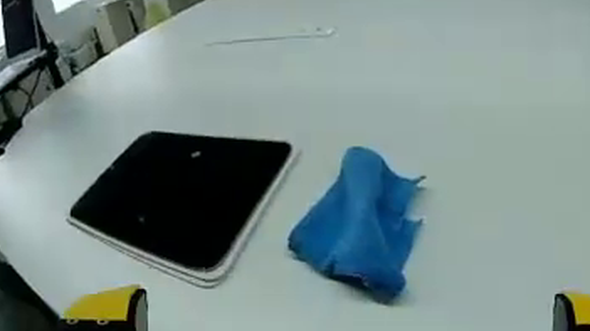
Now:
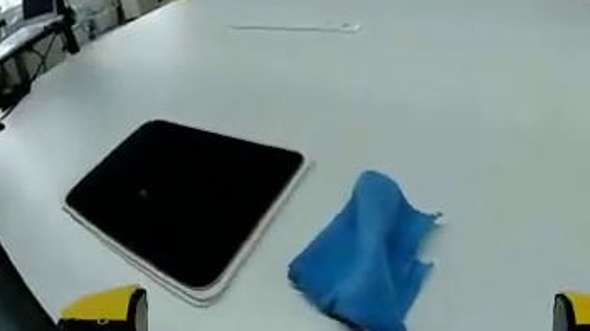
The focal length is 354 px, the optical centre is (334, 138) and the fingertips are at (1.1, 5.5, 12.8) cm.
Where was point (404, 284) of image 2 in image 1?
[396, 240]
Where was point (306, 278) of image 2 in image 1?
[306, 247]
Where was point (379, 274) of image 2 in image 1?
[372, 234]
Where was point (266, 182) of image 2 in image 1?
[259, 173]
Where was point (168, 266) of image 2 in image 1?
[174, 255]
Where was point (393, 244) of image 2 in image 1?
[382, 207]
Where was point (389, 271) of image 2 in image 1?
[381, 230]
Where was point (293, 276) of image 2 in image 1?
[293, 247]
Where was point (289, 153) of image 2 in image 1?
[278, 144]
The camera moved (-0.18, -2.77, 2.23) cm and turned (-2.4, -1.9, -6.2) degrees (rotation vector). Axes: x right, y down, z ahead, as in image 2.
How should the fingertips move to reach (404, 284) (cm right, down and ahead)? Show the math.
Same point in image 1: (396, 240)
Lens distortion: too large to triangulate
Depth by eye ≈ 21.1 cm
Right of the camera ≈ 4.5 cm
Down from the camera ≈ 9.4 cm
From the fingertips = (right, down, depth) − fingertips = (4.5, 9.4, 21.1) − (1.1, 5.5, 12.8) = (3.4, 3.9, 8.3) cm
Between the fingers? no
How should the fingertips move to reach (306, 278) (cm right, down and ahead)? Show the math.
Same point in image 1: (306, 247)
Lens distortion: too large to triangulate
Depth by eye ≈ 21.3 cm
Right of the camera ≈ -1.8 cm
Down from the camera ≈ 8.9 cm
From the fingertips = (right, down, depth) − fingertips = (-1.8, 8.9, 21.3) − (1.1, 5.5, 12.8) = (-2.9, 3.4, 8.5) cm
Between the fingers? no
